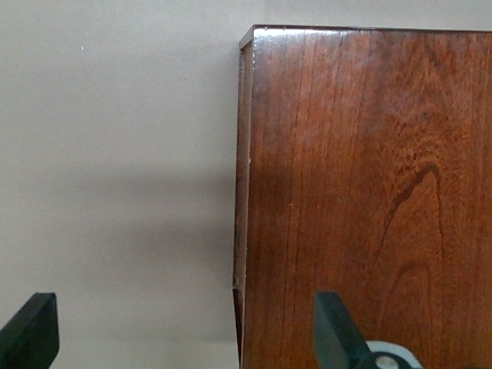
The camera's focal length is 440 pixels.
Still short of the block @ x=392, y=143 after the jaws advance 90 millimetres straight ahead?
yes
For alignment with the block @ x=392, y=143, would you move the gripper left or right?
right
